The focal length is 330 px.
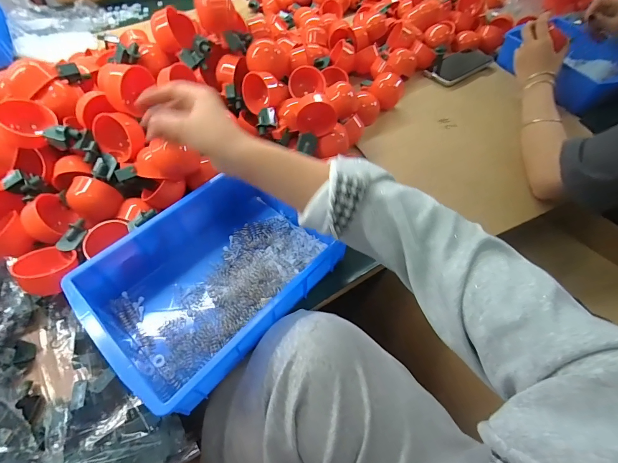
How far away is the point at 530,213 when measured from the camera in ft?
1.922

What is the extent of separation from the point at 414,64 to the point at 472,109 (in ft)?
0.521

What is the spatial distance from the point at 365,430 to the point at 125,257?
35.0 cm

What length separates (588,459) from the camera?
0.545ft

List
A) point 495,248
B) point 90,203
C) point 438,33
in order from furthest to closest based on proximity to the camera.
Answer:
point 438,33
point 90,203
point 495,248

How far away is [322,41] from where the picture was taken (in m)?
0.732

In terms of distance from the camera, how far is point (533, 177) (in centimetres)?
55.0

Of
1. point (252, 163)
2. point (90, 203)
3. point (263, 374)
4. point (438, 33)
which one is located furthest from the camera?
point (438, 33)

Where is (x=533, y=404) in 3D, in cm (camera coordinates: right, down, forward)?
(13.7, 10.5, 19.9)

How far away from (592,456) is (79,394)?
0.439 meters

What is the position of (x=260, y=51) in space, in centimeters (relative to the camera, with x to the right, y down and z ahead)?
(-8.0, -29.7, 53.9)

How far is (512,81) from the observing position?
68.2 cm

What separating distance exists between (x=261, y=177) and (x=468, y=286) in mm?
218

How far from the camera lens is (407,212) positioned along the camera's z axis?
0.311 m

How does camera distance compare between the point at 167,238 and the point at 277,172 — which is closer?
the point at 277,172

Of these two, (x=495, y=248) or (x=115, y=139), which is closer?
(x=495, y=248)

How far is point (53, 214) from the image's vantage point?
1.473 feet

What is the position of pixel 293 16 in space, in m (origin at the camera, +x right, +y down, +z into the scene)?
(-0.046, -0.626, 0.953)

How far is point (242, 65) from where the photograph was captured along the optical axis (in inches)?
20.89

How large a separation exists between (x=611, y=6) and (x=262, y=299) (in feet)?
3.048

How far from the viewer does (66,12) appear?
87.9 centimetres

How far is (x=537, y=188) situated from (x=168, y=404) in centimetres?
61.3

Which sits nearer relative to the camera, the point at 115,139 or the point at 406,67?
the point at 115,139
